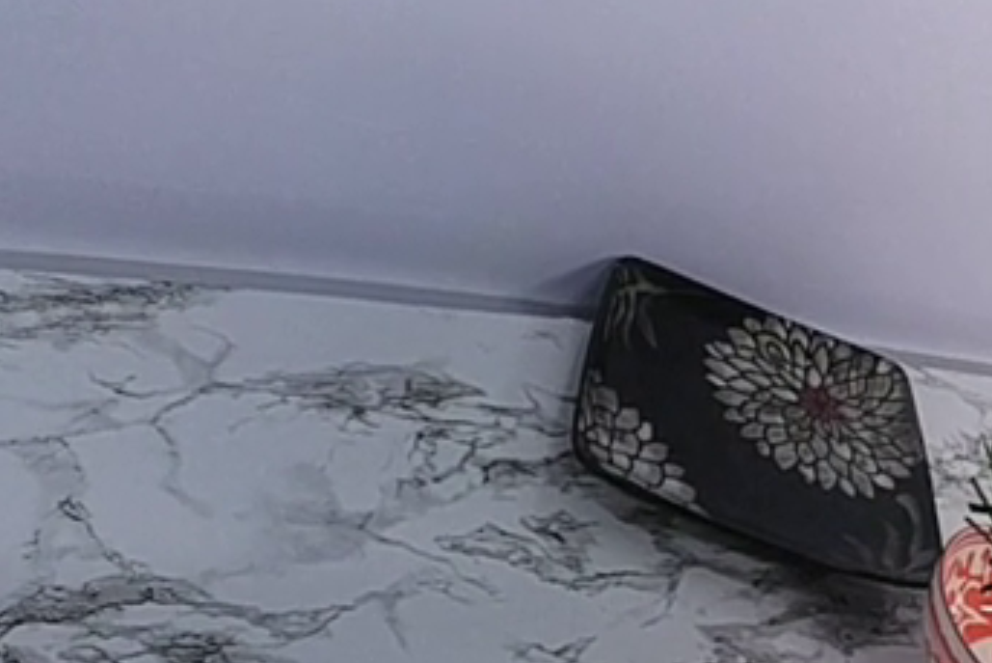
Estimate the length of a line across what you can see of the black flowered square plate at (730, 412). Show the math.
Real span ≈ 19.5 cm
Opposite edges: (587, 355), (931, 492)
Span in pixels = √((931 - 587)² + (492 - 355)²) = 370 px
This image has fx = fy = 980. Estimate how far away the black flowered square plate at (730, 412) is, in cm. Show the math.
Depth = focal length · real span / span in pixels = 980 · 19.5 / 370 = 51.6 cm
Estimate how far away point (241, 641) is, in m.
0.32
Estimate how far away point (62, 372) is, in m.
0.38
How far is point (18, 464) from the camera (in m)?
0.34
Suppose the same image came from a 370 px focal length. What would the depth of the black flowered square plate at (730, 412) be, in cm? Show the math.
Depth = focal length · real span / span in pixels = 370 · 19.5 / 370 = 19.5 cm
